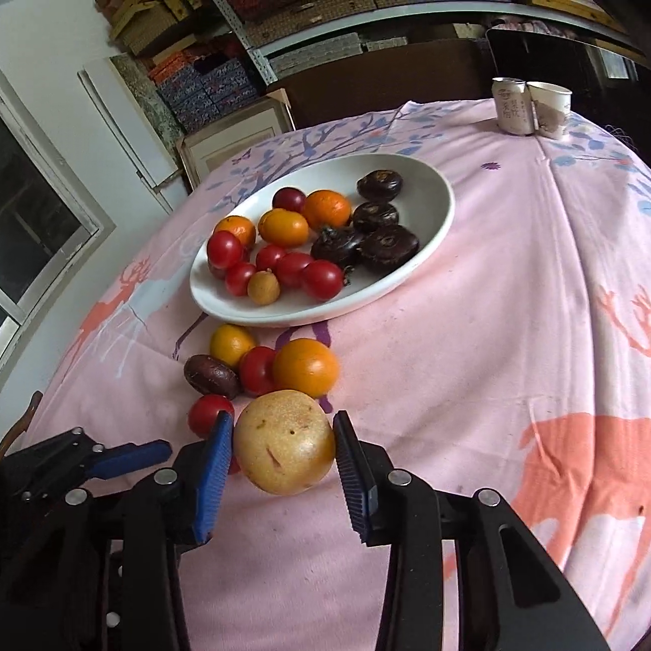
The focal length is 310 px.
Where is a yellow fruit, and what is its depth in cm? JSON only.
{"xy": [230, 342], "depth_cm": 21.3}
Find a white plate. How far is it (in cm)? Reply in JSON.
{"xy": [425, 204], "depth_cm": 23.3}
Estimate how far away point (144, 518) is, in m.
0.061
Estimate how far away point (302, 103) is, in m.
1.009
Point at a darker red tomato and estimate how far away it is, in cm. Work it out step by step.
Pixel: (288, 267)
Endpoints: (283, 286), (299, 252)
Apparent size = √((299 − 283)² + (286 − 252)²) = 38 px
Physical size ≈ 3.0 cm
Depth = focal length × physical size / apparent size = 310 × 3.0 / 38 = 24.5 cm
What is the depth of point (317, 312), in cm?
18.5
